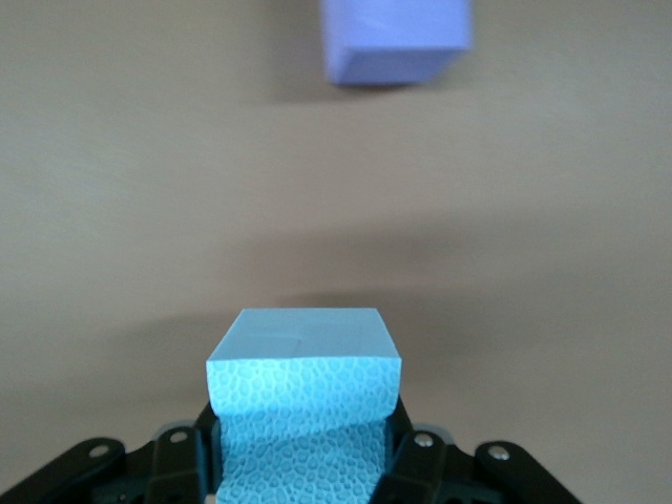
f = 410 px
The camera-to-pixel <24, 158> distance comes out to 0.224 meters.
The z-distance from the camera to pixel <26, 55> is 0.219 meters.
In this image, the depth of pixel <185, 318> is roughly 0.247 meters.
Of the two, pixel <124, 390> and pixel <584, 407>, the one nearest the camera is pixel <124, 390>.
